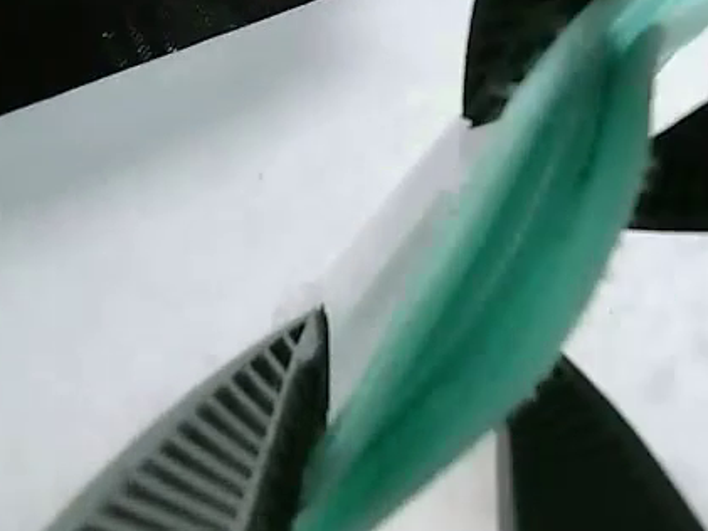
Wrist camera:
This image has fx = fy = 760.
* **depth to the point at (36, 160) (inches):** 22.1
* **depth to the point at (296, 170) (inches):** 18.5
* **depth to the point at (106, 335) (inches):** 15.6
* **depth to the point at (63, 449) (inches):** 13.5
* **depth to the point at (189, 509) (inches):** 3.6
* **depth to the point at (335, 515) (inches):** 4.2
